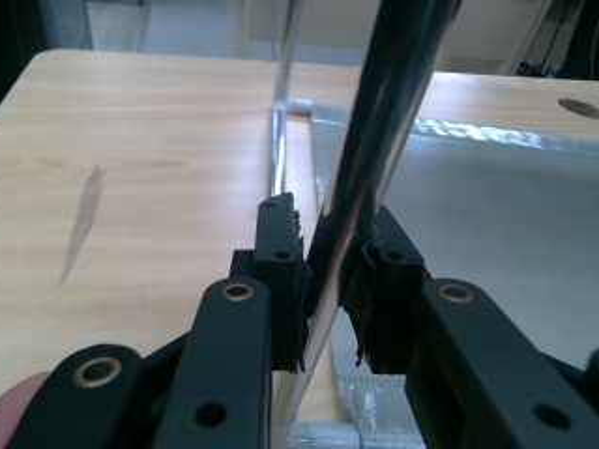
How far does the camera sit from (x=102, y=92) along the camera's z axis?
1.029ft

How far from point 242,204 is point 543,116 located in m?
0.345

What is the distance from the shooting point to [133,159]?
0.252 metres

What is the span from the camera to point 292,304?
80 millimetres

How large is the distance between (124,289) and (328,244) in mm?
128

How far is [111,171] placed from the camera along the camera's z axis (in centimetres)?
24.0

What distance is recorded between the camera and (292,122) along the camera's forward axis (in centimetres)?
32.3

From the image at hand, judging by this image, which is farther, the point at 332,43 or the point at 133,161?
the point at 332,43

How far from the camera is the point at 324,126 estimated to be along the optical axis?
328 millimetres

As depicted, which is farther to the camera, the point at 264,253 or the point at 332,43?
the point at 332,43

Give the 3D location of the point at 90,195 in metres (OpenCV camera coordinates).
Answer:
(-0.116, -0.016, 0.220)

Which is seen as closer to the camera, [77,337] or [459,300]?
[459,300]

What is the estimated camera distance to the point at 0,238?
187 mm

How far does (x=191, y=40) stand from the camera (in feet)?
7.449

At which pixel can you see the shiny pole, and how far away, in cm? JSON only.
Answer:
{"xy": [377, 120], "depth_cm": 6.9}

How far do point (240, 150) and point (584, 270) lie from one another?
0.732 feet

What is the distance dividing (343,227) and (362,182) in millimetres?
10

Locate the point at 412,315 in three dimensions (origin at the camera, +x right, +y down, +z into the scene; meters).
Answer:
(0.022, 0.017, 0.079)
